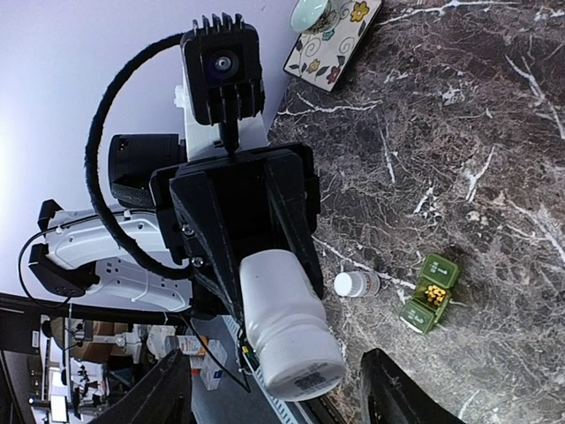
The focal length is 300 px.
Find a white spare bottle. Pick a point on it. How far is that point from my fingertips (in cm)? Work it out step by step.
Where the fingertips would meet: pixel (275, 366), depth ≈ 9.4 cm
White spare bottle: pixel (355, 283), depth ≈ 34.5 cm
Ahead = object depth − fingertip depth = 34.5 − 9.4 = 25.1 cm
Right of the fingertips ≈ 9.6 cm
Down from the fingertips ≈ 3.2 cm
Distance = √(ahead² + right² + down²) = √(25.1² + 9.6² + 3.2²) = 27.1 cm
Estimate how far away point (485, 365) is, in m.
0.24
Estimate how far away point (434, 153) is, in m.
0.34
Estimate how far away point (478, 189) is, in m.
0.28
